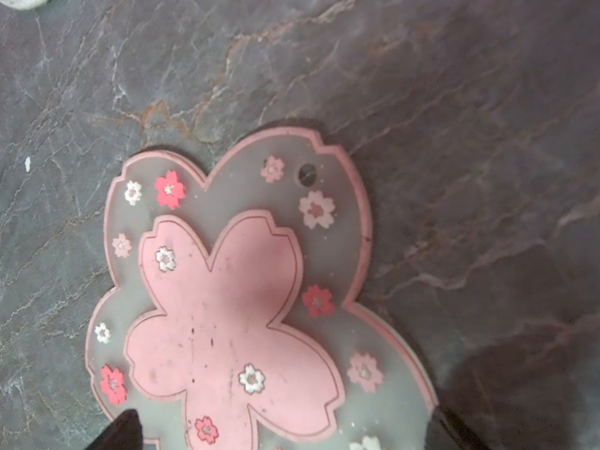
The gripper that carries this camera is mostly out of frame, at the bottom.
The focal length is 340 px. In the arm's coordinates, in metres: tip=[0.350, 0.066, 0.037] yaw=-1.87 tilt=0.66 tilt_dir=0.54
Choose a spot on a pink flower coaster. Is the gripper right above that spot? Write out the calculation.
Pink flower coaster: pixel (236, 343)
Spot straight below the gripper: (311, 393)
Offset right in the image ≈ -0.029 m
Offset up in the image ≈ 0.011 m
Image right, in the arm's axes = (cos(yaw), sin(yaw)) = (cos(-1.87), sin(-1.87)) = (-0.295, -0.956)
Image up, in the arm's axes = (-sin(yaw), cos(yaw)) = (0.956, -0.295)
Move = offset right * image right + offset up * image up = -0.029 * (-0.295, -0.956) + 0.011 * (0.956, -0.295) = (0.019, 0.024) m
Target = tip + move = (0.350, 0.066) + (0.019, 0.024) = (0.369, 0.090) m
Length of the move = sqrt(0.019^2 + 0.024^2) = 0.031 m
Lined up (within 0.02 m)? 0.031 >= 0.02, so no
